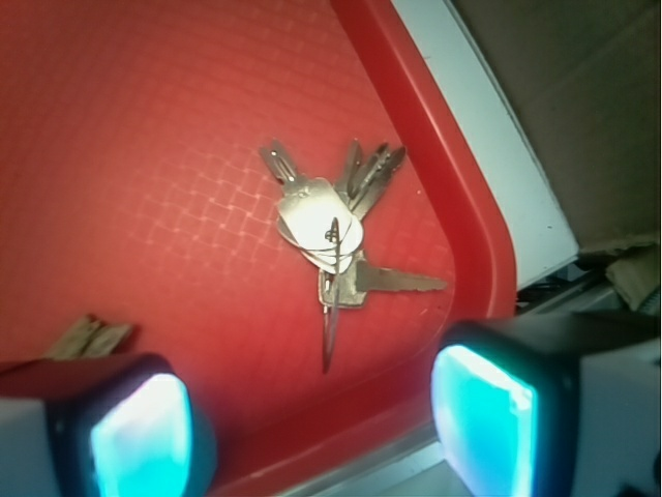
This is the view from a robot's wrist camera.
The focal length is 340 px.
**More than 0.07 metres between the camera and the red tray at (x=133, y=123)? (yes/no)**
yes

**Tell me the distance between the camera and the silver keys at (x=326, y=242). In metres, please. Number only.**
0.126

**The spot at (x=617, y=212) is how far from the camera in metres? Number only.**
0.128

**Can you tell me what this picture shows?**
A bunch of silvery keys on a ring lies in a red tray, with two glowing blue-green gripper fingertips reaching in from the bottom of the view.

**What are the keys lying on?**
The keys are lying on a red tray.

